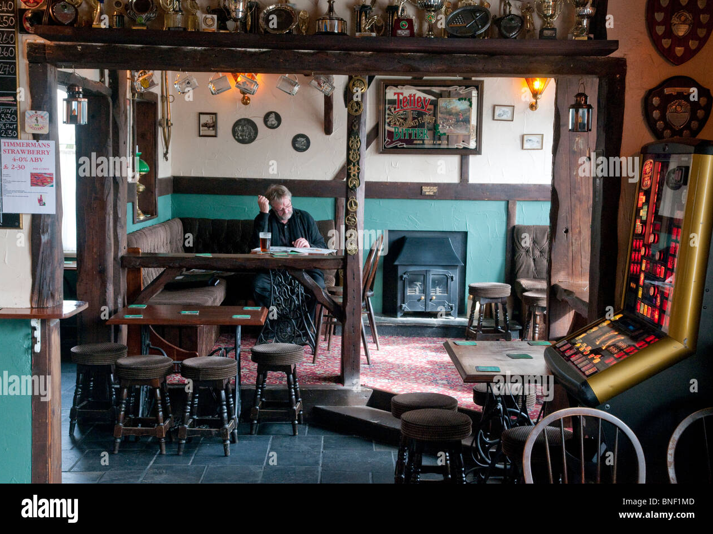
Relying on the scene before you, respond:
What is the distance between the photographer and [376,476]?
4672 mm

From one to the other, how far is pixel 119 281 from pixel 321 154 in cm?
348

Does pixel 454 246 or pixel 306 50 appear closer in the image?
pixel 306 50

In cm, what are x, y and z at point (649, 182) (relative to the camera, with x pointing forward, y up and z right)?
(364, 42, 146)

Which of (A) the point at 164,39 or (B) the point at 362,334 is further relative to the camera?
(B) the point at 362,334

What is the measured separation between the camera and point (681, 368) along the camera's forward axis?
3321 mm

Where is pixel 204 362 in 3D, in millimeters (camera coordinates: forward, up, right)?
(5014, -655, -1044)

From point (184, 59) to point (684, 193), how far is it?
265 cm

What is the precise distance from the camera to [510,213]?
8.61m

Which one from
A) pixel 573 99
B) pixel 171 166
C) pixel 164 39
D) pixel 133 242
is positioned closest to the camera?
pixel 164 39

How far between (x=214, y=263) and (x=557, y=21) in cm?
316

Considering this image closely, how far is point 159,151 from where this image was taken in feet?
26.1

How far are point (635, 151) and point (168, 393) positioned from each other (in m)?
3.72

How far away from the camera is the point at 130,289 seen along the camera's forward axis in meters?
5.98

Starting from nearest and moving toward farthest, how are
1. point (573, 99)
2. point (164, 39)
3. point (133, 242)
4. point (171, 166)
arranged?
point (164, 39) < point (573, 99) < point (133, 242) < point (171, 166)

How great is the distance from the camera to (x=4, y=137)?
3.88 metres

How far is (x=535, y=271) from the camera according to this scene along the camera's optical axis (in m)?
8.59

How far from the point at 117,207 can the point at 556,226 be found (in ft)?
11.0

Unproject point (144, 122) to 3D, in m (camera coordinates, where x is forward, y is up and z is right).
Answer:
(7.74, 1.53, -2.25)

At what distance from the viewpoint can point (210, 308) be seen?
5576mm

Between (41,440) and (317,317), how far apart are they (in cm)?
358

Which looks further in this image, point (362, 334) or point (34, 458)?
point (362, 334)

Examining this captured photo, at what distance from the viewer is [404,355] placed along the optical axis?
7.28 meters
